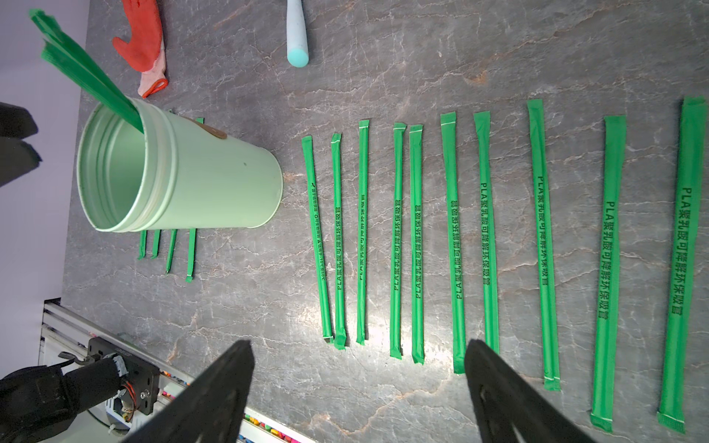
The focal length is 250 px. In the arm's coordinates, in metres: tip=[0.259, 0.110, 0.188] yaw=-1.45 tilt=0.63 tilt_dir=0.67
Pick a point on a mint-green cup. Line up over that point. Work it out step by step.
Mint-green cup: pixel (171, 177)
Spot straight below the gripper: (417, 279)
Gap right in the picture ≈ -0.176 m
Gap up in the picture ≈ 0.083 m
Picture right, in the arm's axes = (cos(yaw), sin(yaw)) = (cos(-1.45), sin(-1.45)) = (0.121, -0.993)
Picture up, in the arm's axes = (-sin(yaw), cos(yaw)) = (0.993, 0.121)
Move = gap right × picture right + gap up × picture up = -0.176 × (0.121, -0.993) + 0.083 × (0.993, 0.121) = (0.061, 0.185) m
New position = tip + move = (0.259, 0.110) + (0.061, 0.185) = (0.320, 0.295) m
Length of the move = √(0.061² + 0.185²) = 0.195 m
Lined up to begin with (within 0.02 m)? 0.195 ≥ 0.02, so no
